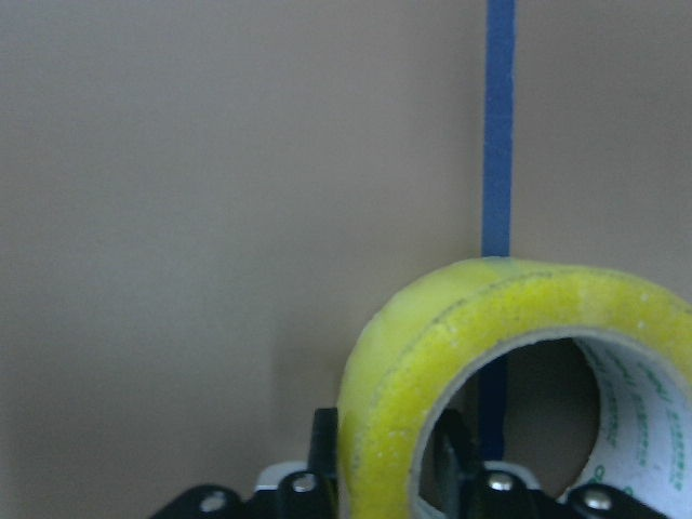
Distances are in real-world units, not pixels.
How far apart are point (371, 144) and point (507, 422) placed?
0.353 feet

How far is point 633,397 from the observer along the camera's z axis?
0.154m

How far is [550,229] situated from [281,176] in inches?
3.72

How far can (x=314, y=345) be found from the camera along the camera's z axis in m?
0.169

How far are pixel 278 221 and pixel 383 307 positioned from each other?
4.6 cm

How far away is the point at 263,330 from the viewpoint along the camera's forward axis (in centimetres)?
16.8

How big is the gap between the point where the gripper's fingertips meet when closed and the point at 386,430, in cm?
4.2

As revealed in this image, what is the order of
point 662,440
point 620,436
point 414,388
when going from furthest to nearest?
point 620,436 → point 662,440 → point 414,388

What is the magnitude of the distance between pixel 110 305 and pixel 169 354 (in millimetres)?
24

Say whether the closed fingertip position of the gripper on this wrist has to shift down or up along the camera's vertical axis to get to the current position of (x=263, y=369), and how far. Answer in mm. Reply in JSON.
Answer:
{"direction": "up", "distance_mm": 21}

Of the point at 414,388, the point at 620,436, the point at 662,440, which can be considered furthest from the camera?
the point at 620,436

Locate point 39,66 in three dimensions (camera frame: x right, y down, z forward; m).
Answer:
(-0.097, -0.061, 0.156)

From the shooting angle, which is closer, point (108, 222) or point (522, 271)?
point (522, 271)

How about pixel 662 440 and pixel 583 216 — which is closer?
pixel 662 440

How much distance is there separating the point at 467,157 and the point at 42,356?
154 mm

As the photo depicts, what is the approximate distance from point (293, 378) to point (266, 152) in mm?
76

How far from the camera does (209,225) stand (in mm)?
164

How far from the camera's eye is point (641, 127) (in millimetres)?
175

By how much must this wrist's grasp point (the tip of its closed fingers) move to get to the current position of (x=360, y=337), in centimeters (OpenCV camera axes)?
(-0.9, -3.2, 0.7)

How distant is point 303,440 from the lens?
0.171 meters

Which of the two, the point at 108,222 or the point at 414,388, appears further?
the point at 108,222

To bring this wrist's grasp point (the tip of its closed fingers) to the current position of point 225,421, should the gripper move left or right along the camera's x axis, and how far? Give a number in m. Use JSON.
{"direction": "left", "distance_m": 0.054}

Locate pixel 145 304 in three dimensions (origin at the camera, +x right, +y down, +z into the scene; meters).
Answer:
(-0.066, 0.014, 0.164)

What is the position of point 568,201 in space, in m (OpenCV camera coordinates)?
(0.076, -0.021, 0.175)

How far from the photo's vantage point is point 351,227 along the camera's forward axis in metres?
0.168

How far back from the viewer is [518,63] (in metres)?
0.170

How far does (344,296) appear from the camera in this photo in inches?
6.67
